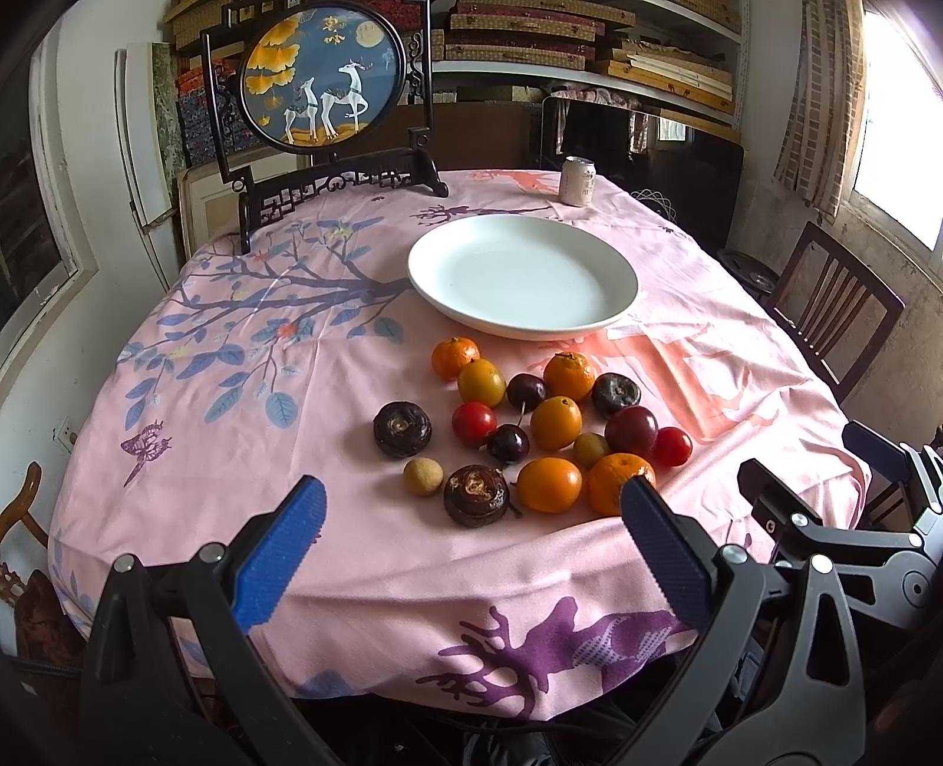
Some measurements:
Work out which of the empty white plate and the small longan is closer to the camera.
Answer:
The small longan.
Say the depth of the framed round deer screen. (in mm)
Answer:
424 millimeters.
What's the grasp width for the small longan (mm)?
Answer:
26 millimeters.
What's the camera depth reading for the drink can (mm)?
Answer:
577 millimeters.
